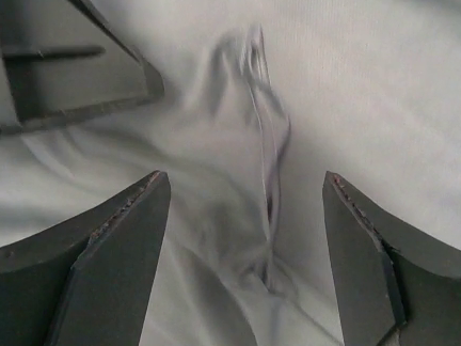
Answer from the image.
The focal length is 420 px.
Q: Along the gripper's axis, how far is the grey cloth at <269, 140> ahead of the jaws? [millimetres] Answer in a sentence.
A: That'd be 60 mm.
Q: Give me the side offset to the grey cloth at <269, 140>, measured from the fingertips. [millimetres] Tell me briefly.
A: Around 9 mm right.
